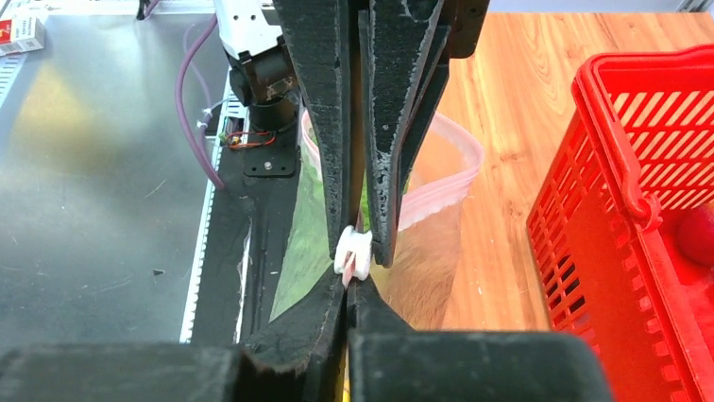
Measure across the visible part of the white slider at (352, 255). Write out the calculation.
Actual size ≈ 1.5 cm
Opposite edges: (351, 278), (355, 230)
Size in pixels = √((355 − 351)² + (278 − 230)²) = 48 px
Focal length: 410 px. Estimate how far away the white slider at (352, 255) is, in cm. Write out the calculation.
Depth = focal length × actual size ÷ size in pixels = 410 × 1.5 ÷ 48 = 12.8 cm
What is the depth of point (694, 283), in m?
0.486
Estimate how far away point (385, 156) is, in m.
0.113
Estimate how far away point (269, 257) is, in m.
0.504
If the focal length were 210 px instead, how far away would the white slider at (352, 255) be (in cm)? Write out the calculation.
Depth = focal length × actual size ÷ size in pixels = 210 × 1.5 ÷ 48 = 6.6 cm
